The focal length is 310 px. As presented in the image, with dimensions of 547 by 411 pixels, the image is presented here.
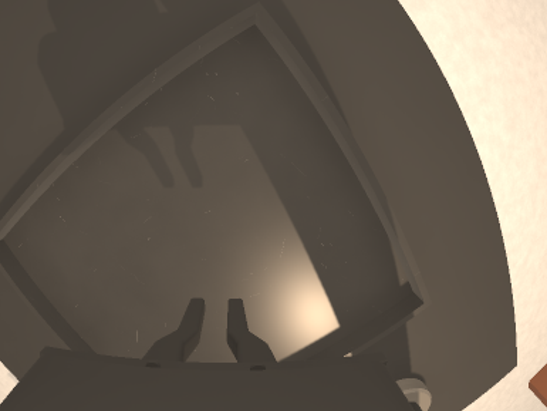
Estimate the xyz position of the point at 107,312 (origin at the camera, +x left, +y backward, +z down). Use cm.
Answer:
(14.1, -22.6, 9.1)

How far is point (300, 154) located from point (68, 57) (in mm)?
194

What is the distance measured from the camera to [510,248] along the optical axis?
1317mm

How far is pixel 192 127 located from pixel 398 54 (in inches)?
6.61

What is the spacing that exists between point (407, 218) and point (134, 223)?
0.216 meters

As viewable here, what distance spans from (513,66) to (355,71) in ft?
5.173

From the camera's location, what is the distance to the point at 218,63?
19.6 centimetres

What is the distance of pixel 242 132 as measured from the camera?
0.208m

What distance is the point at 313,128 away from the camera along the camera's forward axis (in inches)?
8.38

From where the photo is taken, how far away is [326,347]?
25.5cm

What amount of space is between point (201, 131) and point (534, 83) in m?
1.829

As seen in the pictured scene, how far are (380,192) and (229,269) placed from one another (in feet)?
0.407

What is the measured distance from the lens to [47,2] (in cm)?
16.6

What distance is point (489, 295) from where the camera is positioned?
27.3 centimetres

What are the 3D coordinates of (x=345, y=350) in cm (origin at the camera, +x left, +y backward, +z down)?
(-6.5, -23.9, 12.2)

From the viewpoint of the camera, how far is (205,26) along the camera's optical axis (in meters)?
0.191

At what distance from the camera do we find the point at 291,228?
8.93 inches

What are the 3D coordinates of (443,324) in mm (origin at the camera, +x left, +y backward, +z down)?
(-181, -272, 120)
